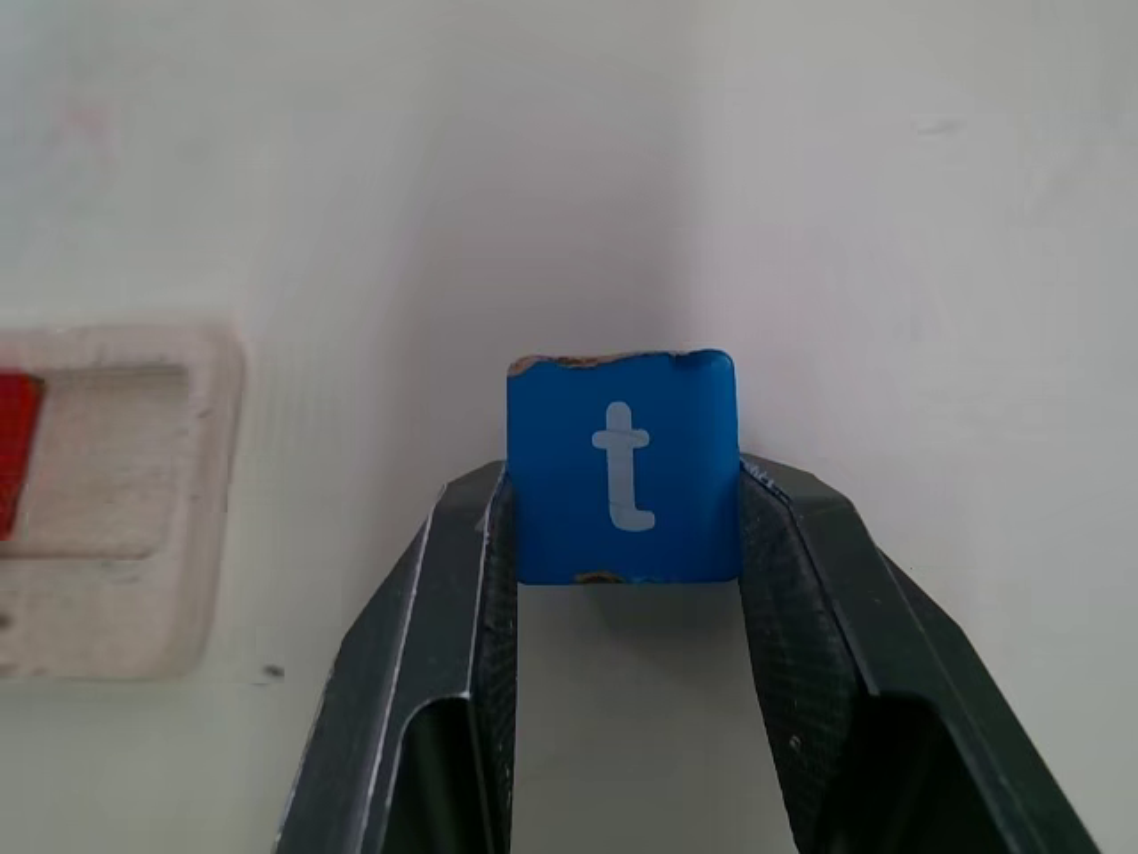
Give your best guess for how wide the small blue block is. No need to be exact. 0.03 m
